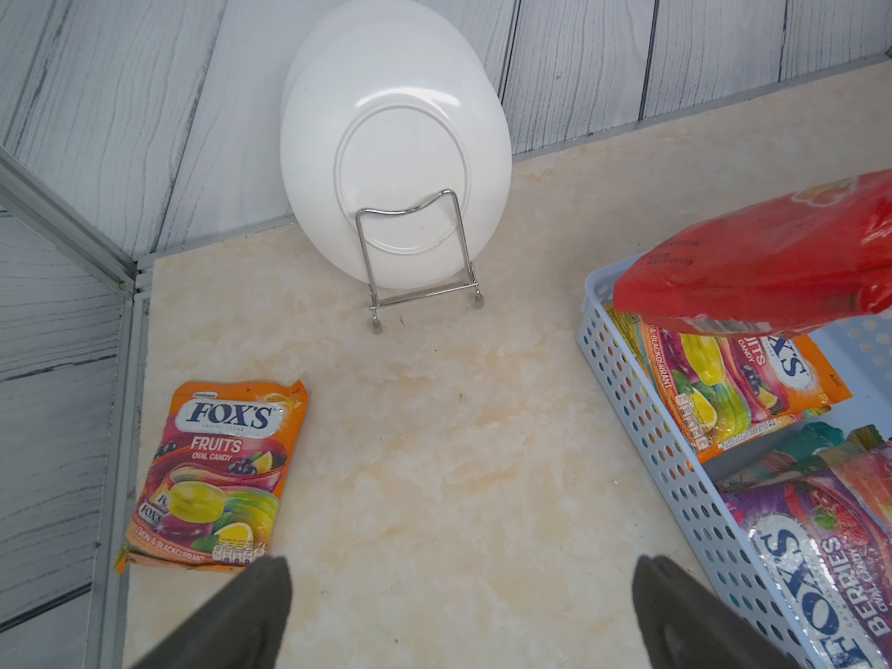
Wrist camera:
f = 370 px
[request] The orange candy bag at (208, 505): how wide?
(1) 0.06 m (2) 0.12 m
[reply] 2
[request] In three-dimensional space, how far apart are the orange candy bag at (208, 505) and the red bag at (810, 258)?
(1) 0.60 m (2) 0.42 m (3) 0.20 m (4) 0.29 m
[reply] 2
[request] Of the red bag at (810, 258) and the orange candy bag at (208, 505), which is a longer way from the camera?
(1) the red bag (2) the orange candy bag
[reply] 2
